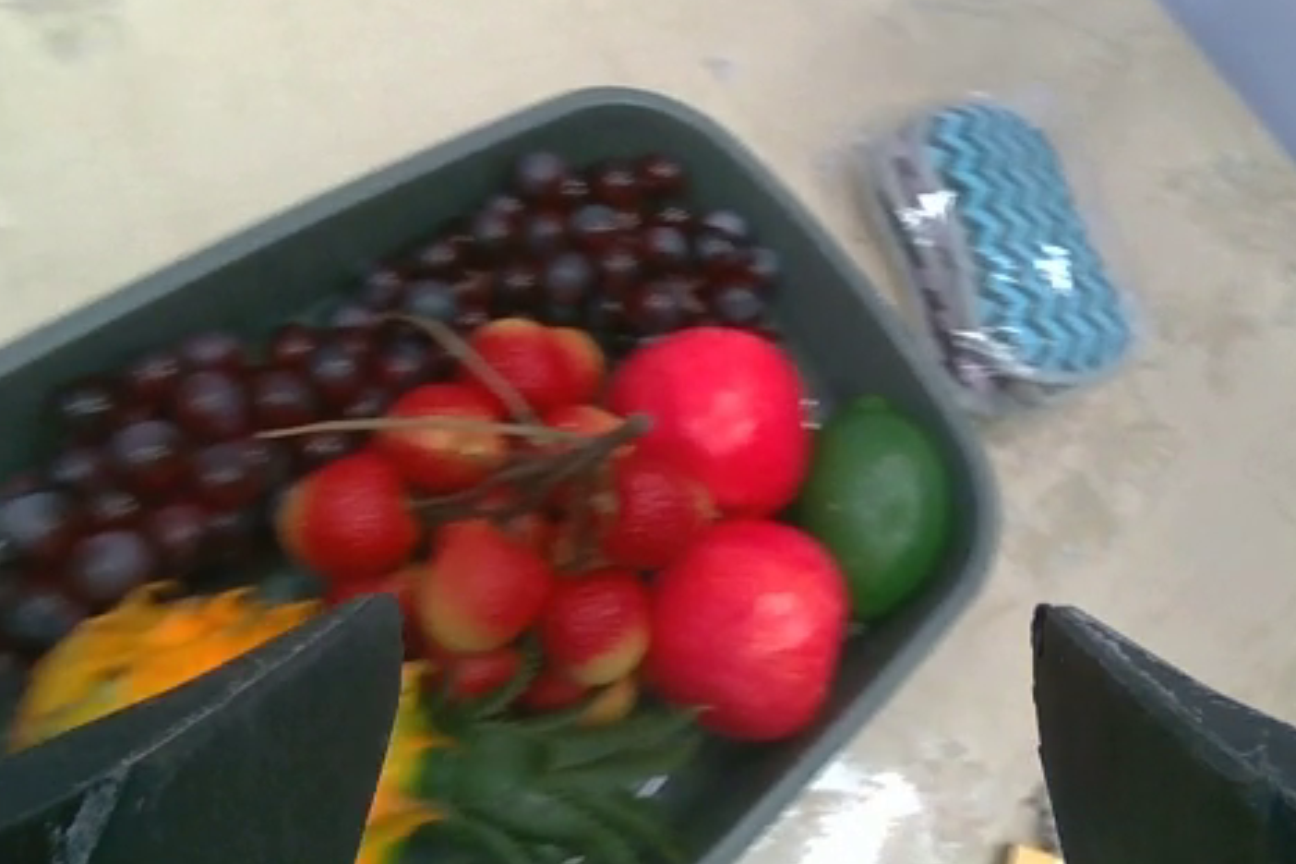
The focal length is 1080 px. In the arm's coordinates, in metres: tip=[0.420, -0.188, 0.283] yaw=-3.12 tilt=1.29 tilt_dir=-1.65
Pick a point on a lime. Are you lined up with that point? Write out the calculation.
Lime: pixel (873, 505)
Where the gripper would land if it went straight down: (499, 792)
Offset right in the picture ≈ 0.130 m
Offset up in the picture ≈ 0.112 m
Picture right, in the arm's axes = (cos(yaw), sin(yaw)) = (cos(-3.12), sin(-3.12)) = (-1.000, -0.022)
Picture up, in the arm's axes = (-sin(yaw), cos(yaw)) = (0.022, -1.000)
Move = offset right · picture right + offset up · picture up = 0.130 · (-1.000, -0.022) + 0.112 · (0.022, -1.000) = (-0.128, -0.115) m
Target = tip + move = (0.420, -0.188) + (-0.128, -0.115) = (0.292, -0.303) m
Length of the move = √((-0.128)² + (-0.115)²) = 0.172 m
Lined up (within 0.02 m)? 0.172 ≥ 0.02, so no
